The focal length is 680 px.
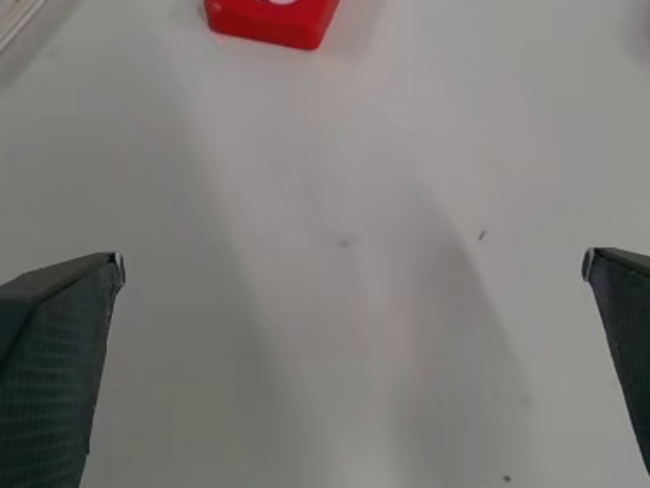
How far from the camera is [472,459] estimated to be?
0.406ft

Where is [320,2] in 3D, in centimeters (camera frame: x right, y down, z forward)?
(-0.1, -6.1, 16.9)

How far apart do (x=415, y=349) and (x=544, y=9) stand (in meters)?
0.10

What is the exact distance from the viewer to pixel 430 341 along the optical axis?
13.5cm

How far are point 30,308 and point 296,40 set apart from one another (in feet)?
0.38

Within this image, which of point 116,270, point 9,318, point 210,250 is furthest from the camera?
point 210,250

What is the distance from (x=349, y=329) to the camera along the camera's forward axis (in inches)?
5.37

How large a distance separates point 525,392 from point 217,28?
117 mm

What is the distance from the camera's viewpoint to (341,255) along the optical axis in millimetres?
145

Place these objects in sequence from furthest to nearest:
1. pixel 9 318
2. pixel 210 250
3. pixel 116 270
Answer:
pixel 210 250
pixel 116 270
pixel 9 318

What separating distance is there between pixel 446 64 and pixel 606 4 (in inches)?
1.91

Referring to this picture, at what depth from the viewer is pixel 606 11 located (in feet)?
0.58

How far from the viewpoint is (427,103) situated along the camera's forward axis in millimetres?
163

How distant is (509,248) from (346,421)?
0.05m

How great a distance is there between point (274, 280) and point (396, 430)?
3.9 cm

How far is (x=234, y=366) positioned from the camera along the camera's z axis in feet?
0.43

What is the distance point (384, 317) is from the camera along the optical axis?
138mm

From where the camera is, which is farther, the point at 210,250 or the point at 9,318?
the point at 210,250

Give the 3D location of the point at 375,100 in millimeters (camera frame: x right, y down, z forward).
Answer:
(12, -35, 164)

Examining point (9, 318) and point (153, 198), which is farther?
point (153, 198)

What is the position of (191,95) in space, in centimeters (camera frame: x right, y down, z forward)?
(-3.3, -3.7, 16.7)

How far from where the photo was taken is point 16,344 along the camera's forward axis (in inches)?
2.74

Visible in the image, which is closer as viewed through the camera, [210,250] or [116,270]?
[116,270]
